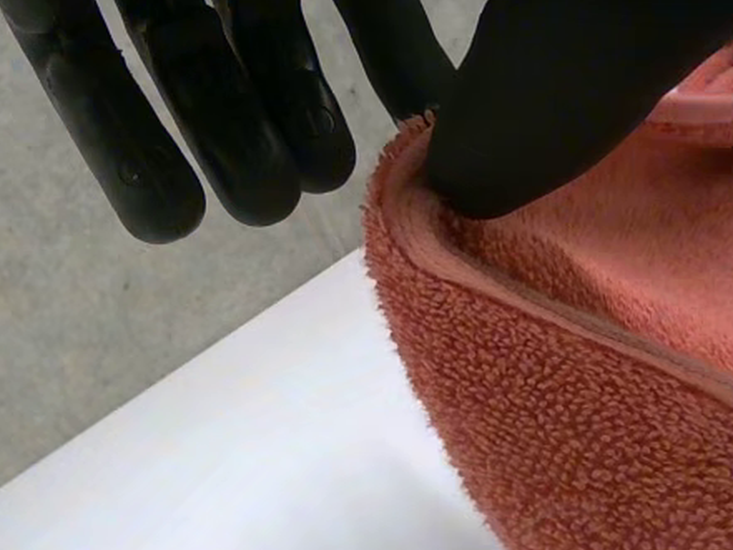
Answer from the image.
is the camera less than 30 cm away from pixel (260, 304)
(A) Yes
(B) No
(B)
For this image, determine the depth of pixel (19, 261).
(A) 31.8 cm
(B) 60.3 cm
(B)
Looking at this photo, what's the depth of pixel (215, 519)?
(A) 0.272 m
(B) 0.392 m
(B)
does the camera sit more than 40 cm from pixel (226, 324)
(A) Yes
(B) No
(A)
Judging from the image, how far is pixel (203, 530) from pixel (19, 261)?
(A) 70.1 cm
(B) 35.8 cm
(B)
